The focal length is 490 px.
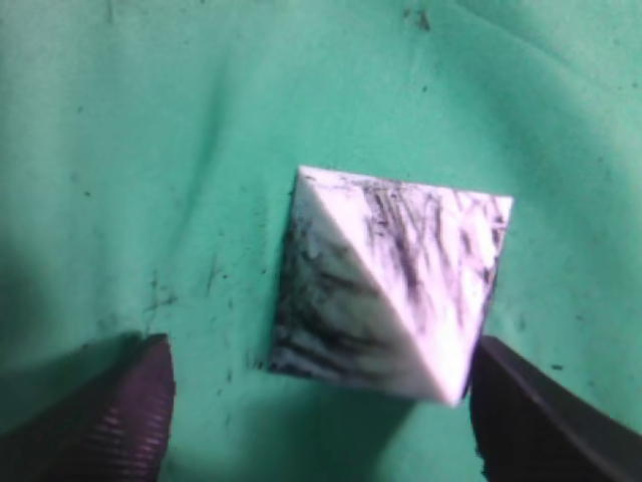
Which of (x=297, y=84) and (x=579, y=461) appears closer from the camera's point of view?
(x=579, y=461)

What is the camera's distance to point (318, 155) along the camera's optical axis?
13.3 centimetres

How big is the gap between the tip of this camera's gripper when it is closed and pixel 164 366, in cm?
3.7

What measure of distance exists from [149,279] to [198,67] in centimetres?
5.8

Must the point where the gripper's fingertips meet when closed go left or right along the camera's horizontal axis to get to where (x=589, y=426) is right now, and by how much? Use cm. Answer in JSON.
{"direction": "right", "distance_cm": 4.2}

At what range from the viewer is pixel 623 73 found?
133 mm

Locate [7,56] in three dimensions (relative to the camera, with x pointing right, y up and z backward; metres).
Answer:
(-0.076, 0.040, -0.120)

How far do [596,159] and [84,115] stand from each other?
136 mm

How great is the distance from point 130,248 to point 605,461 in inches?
4.55

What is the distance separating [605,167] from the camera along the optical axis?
13.5 centimetres

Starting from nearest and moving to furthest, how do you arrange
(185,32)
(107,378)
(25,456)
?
(25,456)
(107,378)
(185,32)

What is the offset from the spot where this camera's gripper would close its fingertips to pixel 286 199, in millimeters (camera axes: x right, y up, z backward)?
(-9, 32, -11)

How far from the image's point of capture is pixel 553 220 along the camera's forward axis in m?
0.136

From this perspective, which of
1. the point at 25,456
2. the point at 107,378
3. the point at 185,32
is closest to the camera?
the point at 25,456

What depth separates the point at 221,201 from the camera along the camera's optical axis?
0.134 meters

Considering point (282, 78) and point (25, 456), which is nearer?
point (25, 456)

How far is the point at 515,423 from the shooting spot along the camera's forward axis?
91 millimetres

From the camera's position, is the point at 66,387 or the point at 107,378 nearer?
the point at 107,378

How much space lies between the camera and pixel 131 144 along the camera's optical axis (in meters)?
0.131

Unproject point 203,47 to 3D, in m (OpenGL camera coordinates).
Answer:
(-0.031, 0.045, -0.127)

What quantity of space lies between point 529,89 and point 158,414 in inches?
4.75

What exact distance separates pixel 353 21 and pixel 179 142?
0.056 metres

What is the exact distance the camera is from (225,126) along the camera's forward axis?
13.2 cm

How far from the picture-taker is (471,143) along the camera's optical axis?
0.441 feet

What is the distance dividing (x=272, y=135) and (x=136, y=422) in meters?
0.076

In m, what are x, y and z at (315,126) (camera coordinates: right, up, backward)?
(-0.002, 0.026, -0.133)
